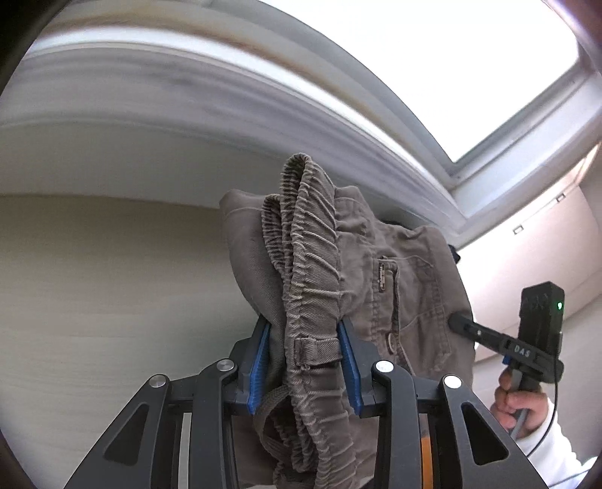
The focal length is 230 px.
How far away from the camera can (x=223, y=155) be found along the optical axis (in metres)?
0.220

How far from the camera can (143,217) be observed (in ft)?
0.757

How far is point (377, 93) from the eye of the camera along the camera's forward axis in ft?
0.970

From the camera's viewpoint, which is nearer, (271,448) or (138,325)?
(271,448)

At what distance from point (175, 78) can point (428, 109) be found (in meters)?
0.487

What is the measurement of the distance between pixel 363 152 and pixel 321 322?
0.778 feet

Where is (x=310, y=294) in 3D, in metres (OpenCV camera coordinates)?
(0.004, 0.017, 0.100)

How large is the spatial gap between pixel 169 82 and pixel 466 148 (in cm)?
71.7

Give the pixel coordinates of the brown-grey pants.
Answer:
[406,286]

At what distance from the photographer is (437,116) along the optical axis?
39.2cm

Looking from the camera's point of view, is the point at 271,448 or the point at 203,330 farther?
the point at 203,330

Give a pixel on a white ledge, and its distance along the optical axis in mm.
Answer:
[225, 113], 164 mm

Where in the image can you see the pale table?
[93,286]

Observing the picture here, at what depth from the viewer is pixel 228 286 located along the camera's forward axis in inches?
10.05

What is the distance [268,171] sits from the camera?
263 millimetres

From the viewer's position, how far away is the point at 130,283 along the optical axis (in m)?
0.189

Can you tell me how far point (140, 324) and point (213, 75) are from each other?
229 mm

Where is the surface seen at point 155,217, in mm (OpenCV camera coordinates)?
(-178, -48, 240)

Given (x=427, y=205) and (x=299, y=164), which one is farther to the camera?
(x=427, y=205)

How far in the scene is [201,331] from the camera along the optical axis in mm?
211
